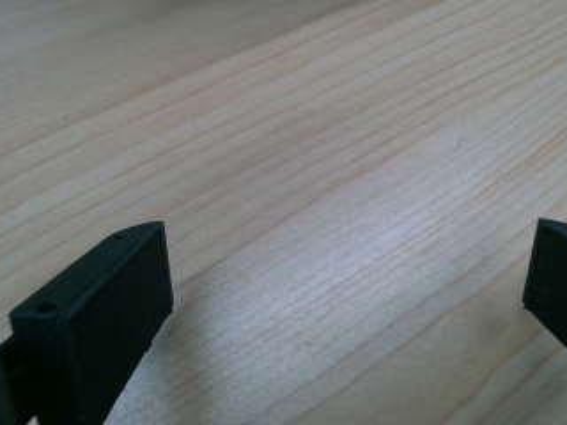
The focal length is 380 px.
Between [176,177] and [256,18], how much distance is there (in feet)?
0.246

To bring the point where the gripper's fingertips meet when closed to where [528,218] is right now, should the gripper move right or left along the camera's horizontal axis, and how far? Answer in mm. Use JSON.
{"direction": "right", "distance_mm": 48}

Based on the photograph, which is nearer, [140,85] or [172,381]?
[172,381]

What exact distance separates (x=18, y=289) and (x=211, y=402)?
54 millimetres

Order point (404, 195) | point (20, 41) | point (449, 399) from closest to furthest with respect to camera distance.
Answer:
1. point (449, 399)
2. point (404, 195)
3. point (20, 41)

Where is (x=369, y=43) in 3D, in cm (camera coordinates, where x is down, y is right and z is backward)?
(-6.0, 3.1, -13.4)

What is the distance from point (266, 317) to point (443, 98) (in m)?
0.087

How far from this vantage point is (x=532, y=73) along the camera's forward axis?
123 millimetres

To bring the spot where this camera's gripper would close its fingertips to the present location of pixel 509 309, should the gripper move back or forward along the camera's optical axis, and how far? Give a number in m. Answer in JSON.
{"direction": "back", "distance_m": 0.026}

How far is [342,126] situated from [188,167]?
0.154 feet

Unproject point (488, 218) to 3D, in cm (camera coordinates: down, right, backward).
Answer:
(0.2, 5.5, -9.9)

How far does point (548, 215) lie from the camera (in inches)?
3.84

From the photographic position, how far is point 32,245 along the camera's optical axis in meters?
0.100

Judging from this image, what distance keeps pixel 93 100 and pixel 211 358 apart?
0.297 ft

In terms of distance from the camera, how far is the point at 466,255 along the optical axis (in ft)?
0.310

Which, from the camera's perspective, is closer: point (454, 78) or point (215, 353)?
point (215, 353)

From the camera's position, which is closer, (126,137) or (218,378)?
(218,378)

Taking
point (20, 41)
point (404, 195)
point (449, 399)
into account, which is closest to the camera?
point (449, 399)

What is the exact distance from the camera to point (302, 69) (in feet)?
0.421

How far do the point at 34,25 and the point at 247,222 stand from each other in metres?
0.119

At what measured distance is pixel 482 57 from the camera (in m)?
0.128

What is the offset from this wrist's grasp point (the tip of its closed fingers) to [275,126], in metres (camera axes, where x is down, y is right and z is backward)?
(-0.033, -0.019, -0.004)

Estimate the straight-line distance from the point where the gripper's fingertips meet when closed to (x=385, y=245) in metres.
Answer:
0.017

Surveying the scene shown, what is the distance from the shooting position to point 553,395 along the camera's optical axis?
2.99 inches

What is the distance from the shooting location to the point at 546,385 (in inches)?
3.03

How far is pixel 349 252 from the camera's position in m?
0.097

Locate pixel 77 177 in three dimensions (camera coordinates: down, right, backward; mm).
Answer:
(-10, -57, -110)
